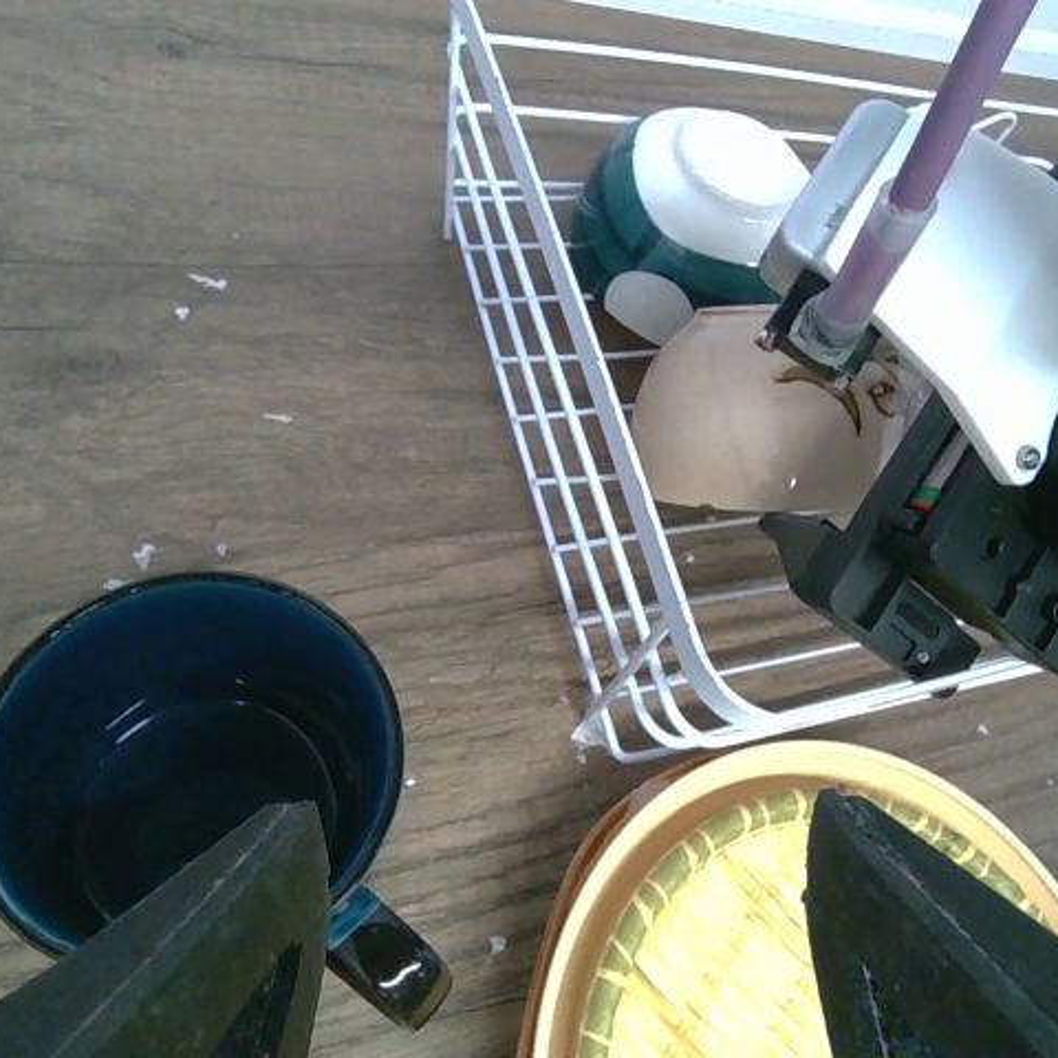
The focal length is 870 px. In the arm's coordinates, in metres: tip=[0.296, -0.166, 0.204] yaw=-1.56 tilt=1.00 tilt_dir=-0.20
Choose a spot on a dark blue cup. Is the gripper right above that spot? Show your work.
Dark blue cup: pixel (197, 699)
Where the gripper would land: (404, 950)
Error right in the image ≈ -0.061 m
Error up in the image ≈ 0.073 m
Image right, in the arm's axes = (cos(yaw), sin(yaw)) = (cos(-1.56), sin(-1.56)) = (0.011, -1.000)
Image up, in the arm's axes = (-sin(yaw), cos(yaw)) = (1.000, 0.011)
Move = error right * image right + error up * image up = -0.061 * (0.011, -1.000) + 0.073 * (1.000, 0.011) = (0.072, 0.062) m
Goal = tip + move = (0.296, -0.166) + (0.072, 0.062) = (0.368, -0.104) m
Distance to move = sqrt(0.072^2 + 0.062^2) = 0.095 m
Lined up (within 0.02 m)? 0.095 >= 0.02, so no
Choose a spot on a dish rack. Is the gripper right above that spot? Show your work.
Dish rack: pixel (702, 655)
Where the gripper would land: (404, 950)
Error right in the image ≈ 0.058 m
Error up in the image ≈ 0.061 m
Image right, in the arm's axes = (cos(yaw), sin(yaw)) = (cos(-1.56), sin(-1.56)) = (0.011, -1.000)
Image up, in the arm's axes = (-sin(yaw), cos(yaw)) = (1.000, 0.011)
Move = error right * image right + error up * image up = 0.058 * (0.011, -1.000) + 0.061 * (1.000, 0.011) = (0.062, -0.057) m
Goal = tip + move = (0.296, -0.166) + (0.062, -0.057) = (0.358, -0.223) m
Distance to move = sqrt(0.062^2 + (-0.057)^2) = 0.084 m
Lined up (within 0.02 m)? 0.084 >= 0.02, so no
